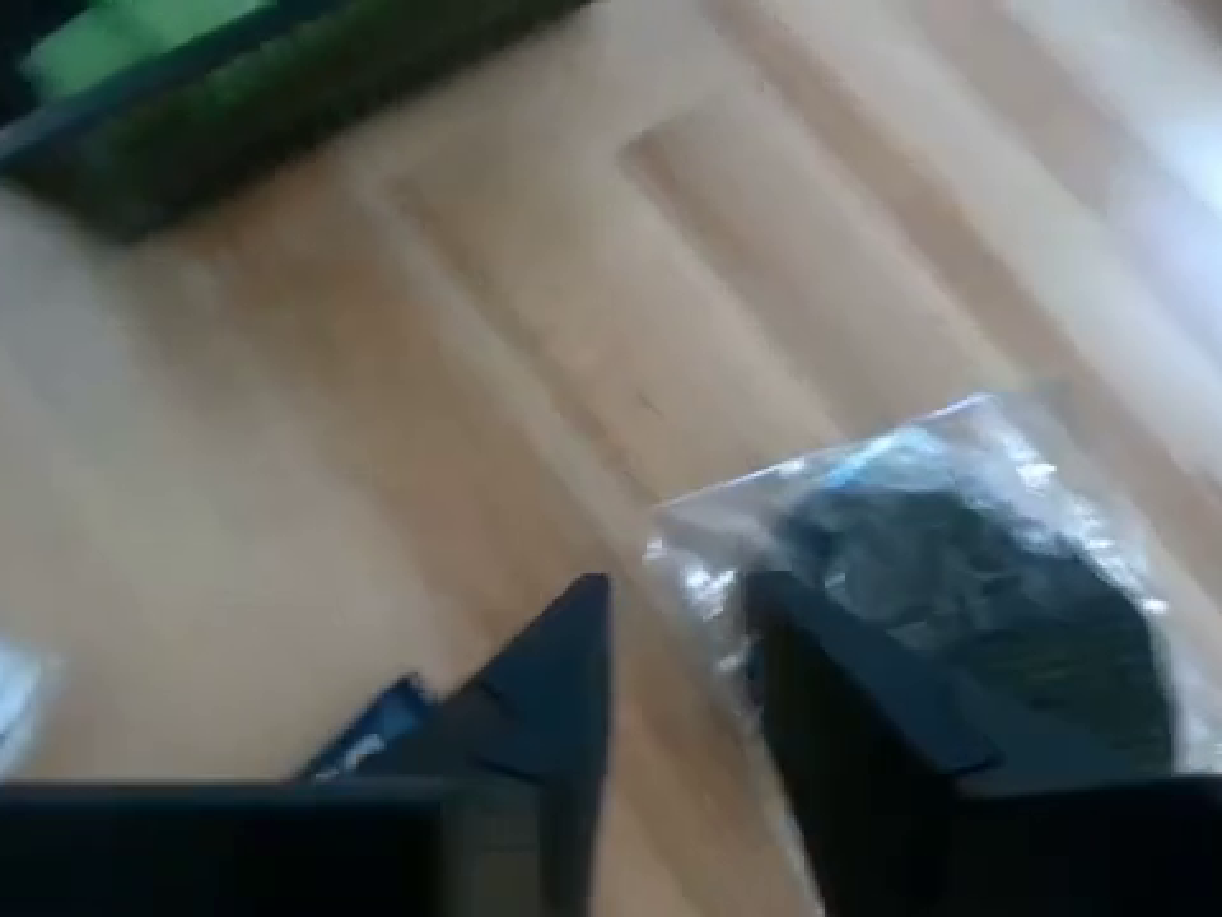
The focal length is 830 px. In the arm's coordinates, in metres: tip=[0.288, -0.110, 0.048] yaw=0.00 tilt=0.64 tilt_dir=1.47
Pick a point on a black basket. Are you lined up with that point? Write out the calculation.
Black basket: pixel (128, 151)
Where the gripper would land if lowered vertically: (647, 631)
Offset right in the picture ≈ -0.096 m
Offset up in the picture ≈ 0.079 m
Picture right, in the arm's axes = (cos(yaw), sin(yaw)) = (cos(0.00), sin(0.00)) = (1.000, 0.000)
Picture up, in the arm's axes = (-sin(yaw), cos(yaw)) = (0.000, 1.000)
Move = offset right · picture right + offset up · picture up = -0.096 · (1.000, 0.000) + 0.079 · (0.000, 1.000) = (-0.096, 0.079) m
Target = tip + move = (0.288, -0.110) + (-0.096, 0.079) = (0.192, -0.031) m
Length of the move = √((-0.096)² + 0.079²) = 0.124 m
Lined up (within 0.02 m)? 0.124 ≥ 0.02, so no
